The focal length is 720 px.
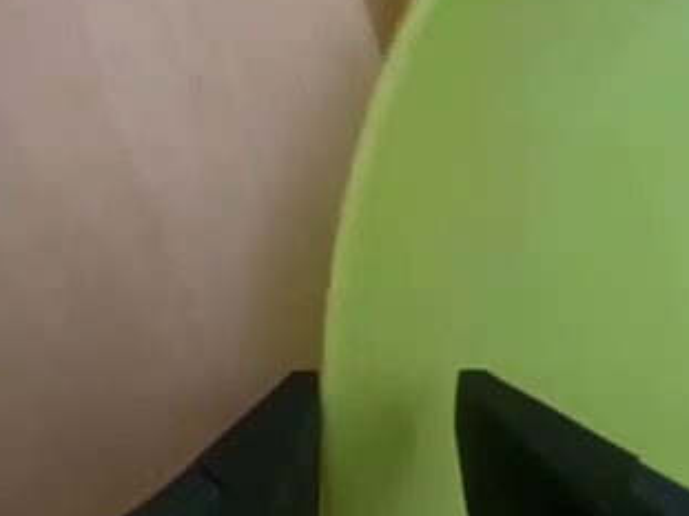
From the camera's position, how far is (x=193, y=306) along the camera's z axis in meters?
0.11

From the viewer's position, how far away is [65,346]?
102 mm

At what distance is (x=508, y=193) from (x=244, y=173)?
1.74 inches

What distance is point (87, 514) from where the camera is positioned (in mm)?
101

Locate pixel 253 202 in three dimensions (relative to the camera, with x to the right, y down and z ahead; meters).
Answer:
(-0.015, -0.009, 0.116)

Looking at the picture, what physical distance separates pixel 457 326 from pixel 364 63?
0.157 feet

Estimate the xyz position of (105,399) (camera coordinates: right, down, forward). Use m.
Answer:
(-0.035, 0.021, 0.103)

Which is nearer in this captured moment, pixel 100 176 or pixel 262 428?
pixel 262 428

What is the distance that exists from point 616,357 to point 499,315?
0.03 m

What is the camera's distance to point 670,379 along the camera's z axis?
0.452ft

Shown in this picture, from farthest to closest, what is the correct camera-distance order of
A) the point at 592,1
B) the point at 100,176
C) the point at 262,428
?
1. the point at 592,1
2. the point at 100,176
3. the point at 262,428

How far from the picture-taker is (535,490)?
0.07 m

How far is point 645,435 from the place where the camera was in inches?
5.32

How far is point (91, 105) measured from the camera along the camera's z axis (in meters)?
0.11

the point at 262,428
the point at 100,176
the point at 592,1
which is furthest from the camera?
the point at 592,1

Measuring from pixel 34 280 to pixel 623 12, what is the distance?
109mm

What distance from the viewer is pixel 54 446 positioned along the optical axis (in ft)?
0.33

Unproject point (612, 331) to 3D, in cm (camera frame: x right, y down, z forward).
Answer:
(4.9, 1.3, 13.3)

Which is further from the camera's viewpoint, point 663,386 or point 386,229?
point 663,386

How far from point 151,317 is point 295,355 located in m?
0.02

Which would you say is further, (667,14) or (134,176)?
(667,14)

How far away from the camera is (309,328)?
11.9cm

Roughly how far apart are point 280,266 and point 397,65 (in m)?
0.04
